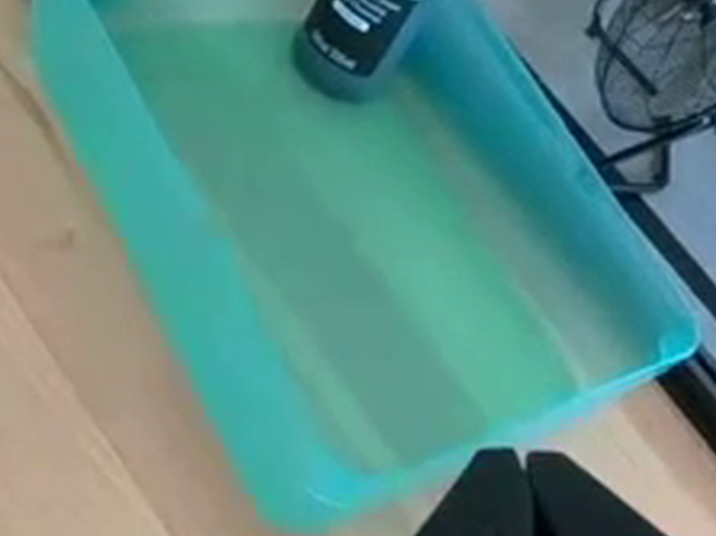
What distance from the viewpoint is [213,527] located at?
0.352m

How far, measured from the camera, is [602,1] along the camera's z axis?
2224 mm

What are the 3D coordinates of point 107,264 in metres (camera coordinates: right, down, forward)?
(-0.092, -0.001, 0.394)

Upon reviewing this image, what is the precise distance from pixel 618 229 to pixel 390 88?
0.432 feet

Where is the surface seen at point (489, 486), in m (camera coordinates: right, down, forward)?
(0.012, 0.020, 0.093)

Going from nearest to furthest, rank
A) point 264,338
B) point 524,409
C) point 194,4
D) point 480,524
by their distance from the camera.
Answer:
1. point 480,524
2. point 264,338
3. point 524,409
4. point 194,4

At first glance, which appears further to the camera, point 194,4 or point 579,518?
point 194,4

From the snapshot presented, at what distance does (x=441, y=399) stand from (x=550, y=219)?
114 mm

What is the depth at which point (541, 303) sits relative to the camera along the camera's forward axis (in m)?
0.477

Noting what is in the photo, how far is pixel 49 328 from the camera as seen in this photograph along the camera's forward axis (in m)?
0.370

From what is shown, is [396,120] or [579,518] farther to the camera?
[396,120]

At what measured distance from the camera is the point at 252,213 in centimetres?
43.8

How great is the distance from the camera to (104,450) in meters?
0.352

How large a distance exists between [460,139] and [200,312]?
7.81 inches

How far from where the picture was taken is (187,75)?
0.467m

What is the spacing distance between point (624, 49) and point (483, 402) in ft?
5.743

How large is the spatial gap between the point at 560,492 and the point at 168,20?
16.56 inches

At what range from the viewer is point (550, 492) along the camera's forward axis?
0.298 ft

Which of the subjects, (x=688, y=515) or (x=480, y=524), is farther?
(x=688, y=515)

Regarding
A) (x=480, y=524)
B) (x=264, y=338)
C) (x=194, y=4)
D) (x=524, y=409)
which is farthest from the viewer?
(x=194, y=4)

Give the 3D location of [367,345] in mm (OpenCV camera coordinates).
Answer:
(5, 31, 423)

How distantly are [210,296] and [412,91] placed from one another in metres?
0.210

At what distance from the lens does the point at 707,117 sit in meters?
1.722
